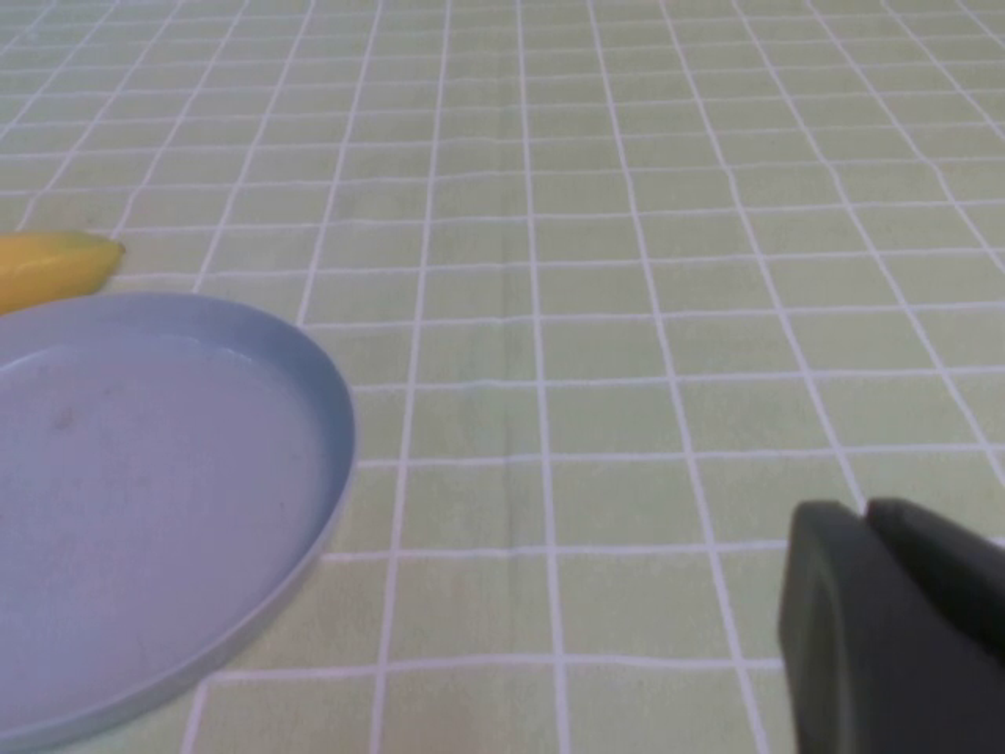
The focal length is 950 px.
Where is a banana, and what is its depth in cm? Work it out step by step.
Pixel: (43, 266)
Edges: (60, 233), (62, 297)
Size in the image = √((62 − 60)² + (297 − 233)²) = 64 px
Physical size ≈ 2.6 cm
Distance = focal length × physical size ÷ size in the image = 950 × 2.6 ÷ 64 = 38.6 cm
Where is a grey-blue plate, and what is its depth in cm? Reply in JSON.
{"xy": [179, 439], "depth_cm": 33.4}
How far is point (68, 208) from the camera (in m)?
0.465
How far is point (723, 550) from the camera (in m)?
0.291
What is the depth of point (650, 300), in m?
0.391
